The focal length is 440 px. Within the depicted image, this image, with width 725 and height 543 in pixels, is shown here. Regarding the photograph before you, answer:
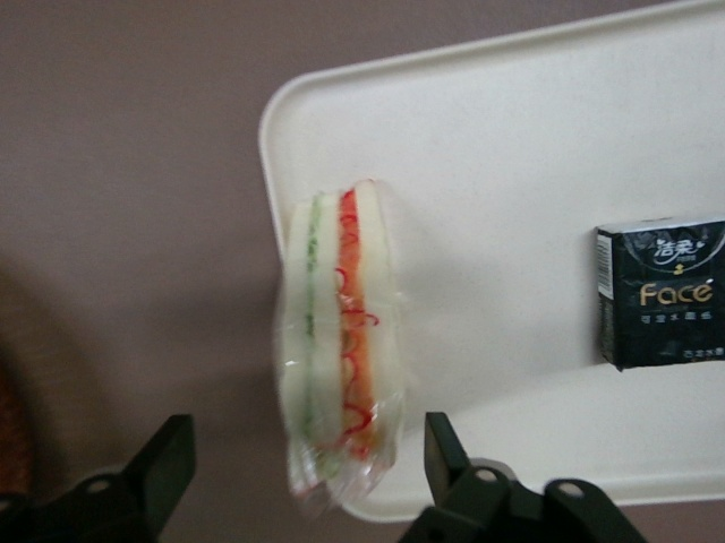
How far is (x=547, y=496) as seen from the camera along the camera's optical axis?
0.337 feet

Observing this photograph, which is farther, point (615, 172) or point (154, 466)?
point (615, 172)

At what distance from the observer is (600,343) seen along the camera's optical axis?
9.71 inches

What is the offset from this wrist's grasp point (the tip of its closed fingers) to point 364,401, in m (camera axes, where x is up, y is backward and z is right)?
(0.004, -0.008, 0.012)

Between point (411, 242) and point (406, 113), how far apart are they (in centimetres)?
6.9

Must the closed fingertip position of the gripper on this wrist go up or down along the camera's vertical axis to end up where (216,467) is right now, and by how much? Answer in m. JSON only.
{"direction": "down", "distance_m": 0.075}

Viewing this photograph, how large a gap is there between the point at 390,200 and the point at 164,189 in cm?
13.2

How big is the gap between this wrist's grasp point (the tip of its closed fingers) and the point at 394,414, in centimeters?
2.7

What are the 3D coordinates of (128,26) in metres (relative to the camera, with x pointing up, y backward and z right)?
(0.138, -0.240, -0.130)

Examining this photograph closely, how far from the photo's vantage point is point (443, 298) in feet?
0.826

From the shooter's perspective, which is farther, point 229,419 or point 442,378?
point 229,419

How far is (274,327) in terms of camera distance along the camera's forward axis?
0.267m

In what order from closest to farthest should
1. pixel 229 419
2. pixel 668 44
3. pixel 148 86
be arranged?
pixel 668 44 → pixel 148 86 → pixel 229 419

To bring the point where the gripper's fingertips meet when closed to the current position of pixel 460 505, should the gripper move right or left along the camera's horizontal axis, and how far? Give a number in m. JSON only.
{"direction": "right", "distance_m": 0.032}

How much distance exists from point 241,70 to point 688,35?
0.742 ft

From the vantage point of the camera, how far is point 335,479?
0.543ft

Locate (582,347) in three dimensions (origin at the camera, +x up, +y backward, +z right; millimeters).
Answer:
(-40, -250, 124)

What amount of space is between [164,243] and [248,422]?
0.124 meters

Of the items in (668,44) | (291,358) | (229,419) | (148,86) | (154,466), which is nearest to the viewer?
(154,466)

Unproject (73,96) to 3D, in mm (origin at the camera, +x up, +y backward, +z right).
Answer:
(104, -250, -168)

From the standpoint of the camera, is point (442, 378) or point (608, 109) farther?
point (442, 378)

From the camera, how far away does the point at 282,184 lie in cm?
24.7

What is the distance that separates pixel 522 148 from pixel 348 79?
0.099 m

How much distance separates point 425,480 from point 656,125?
24.0 centimetres

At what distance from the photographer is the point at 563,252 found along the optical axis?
0.240 meters

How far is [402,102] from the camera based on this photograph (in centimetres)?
23.3

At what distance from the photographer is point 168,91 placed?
0.802 ft
